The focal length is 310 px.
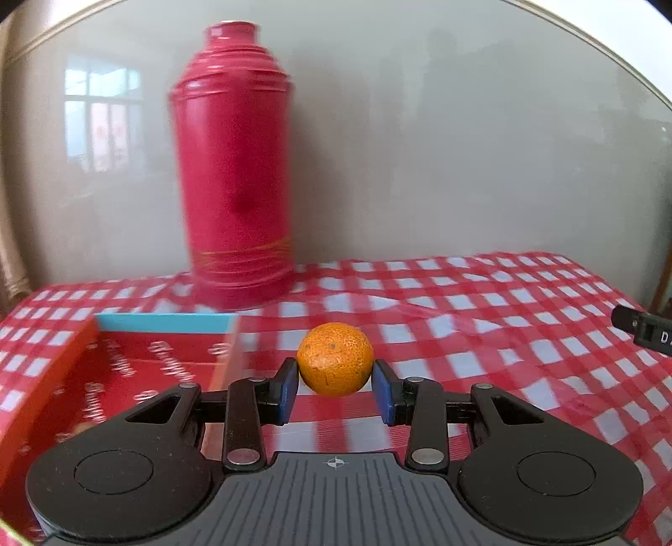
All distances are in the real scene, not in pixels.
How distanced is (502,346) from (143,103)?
617 millimetres

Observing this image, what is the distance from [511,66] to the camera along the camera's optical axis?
39.7 centimetres

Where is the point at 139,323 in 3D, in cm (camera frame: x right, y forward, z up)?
(-19.3, 26.5, -3.2)

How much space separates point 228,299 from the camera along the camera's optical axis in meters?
0.38

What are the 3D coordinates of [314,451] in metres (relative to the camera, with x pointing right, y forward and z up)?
(-0.015, 0.209, -0.118)

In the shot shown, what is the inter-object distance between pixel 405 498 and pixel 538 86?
683 mm

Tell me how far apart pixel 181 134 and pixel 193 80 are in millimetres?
66

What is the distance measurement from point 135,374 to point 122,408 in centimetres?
4.7

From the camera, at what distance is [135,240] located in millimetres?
473

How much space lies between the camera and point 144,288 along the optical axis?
16.76 inches

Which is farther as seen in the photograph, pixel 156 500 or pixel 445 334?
pixel 445 334

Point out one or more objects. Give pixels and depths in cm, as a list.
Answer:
- open red box (126, 370): 26.5 cm

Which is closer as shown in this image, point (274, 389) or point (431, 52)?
point (274, 389)

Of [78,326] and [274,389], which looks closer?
[274,389]

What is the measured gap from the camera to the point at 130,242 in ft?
1.55

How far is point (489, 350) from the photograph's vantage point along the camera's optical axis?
30.0cm

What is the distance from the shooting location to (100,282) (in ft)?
1.46

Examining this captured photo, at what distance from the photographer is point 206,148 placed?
292 millimetres
